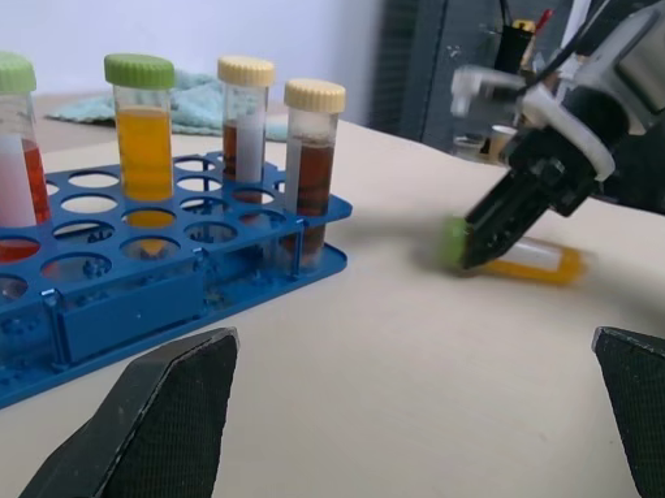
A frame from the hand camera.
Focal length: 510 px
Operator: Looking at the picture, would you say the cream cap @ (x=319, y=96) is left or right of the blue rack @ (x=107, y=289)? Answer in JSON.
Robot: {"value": "right"}
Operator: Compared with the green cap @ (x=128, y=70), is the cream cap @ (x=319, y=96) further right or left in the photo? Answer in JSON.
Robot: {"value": "right"}
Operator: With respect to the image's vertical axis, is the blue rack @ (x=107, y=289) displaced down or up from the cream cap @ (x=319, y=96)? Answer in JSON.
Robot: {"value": "down"}
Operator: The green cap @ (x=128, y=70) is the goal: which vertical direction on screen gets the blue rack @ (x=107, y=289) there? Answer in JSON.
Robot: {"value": "up"}
